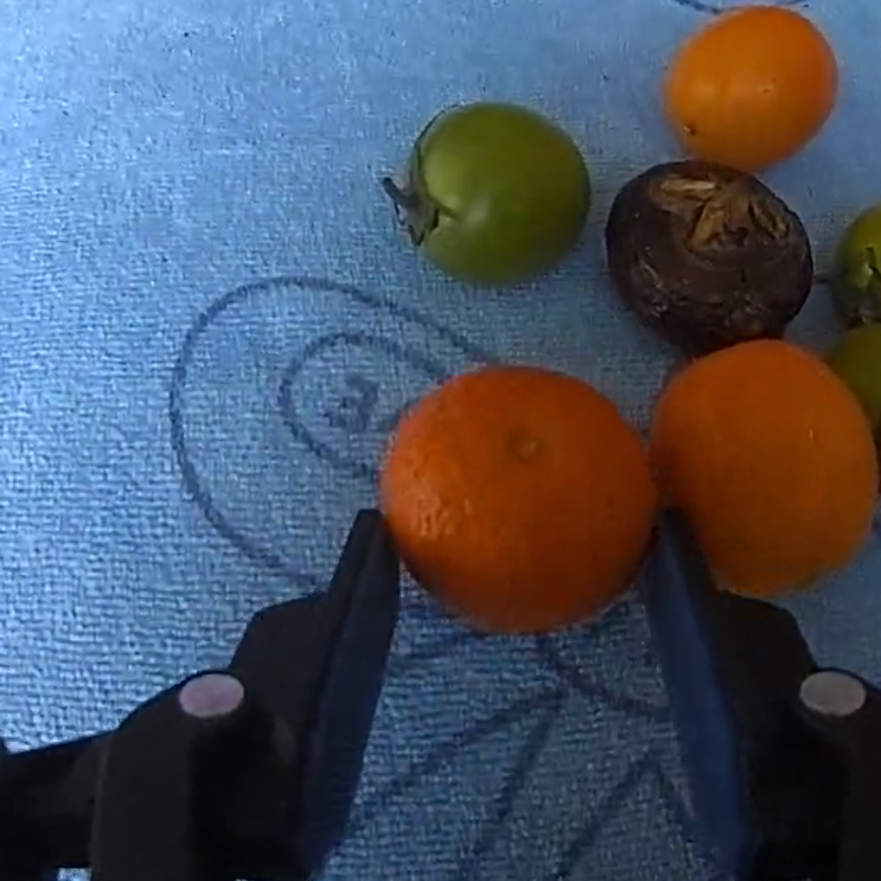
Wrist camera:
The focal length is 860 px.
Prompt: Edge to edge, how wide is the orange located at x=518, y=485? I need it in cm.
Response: It's about 3.6 centimetres across.

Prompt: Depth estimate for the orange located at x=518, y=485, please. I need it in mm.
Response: I'd say 108 millimetres.

